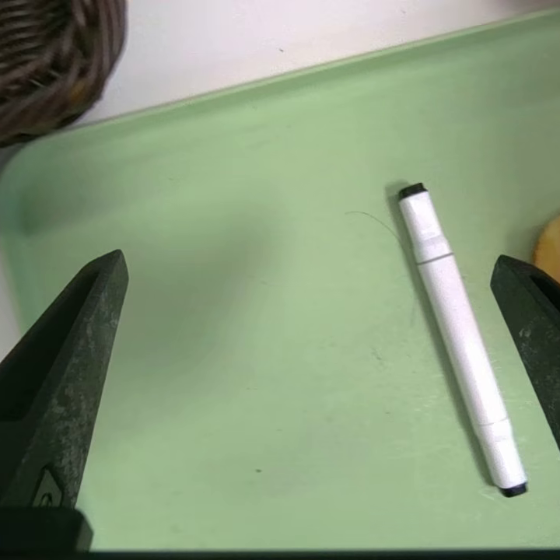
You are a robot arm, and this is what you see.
Input: Give a pixel on a pen, and its distance along the optical axis in cm.
Output: column 460, row 334, 23.6 cm
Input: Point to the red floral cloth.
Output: not in view
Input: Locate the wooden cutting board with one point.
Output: not visible
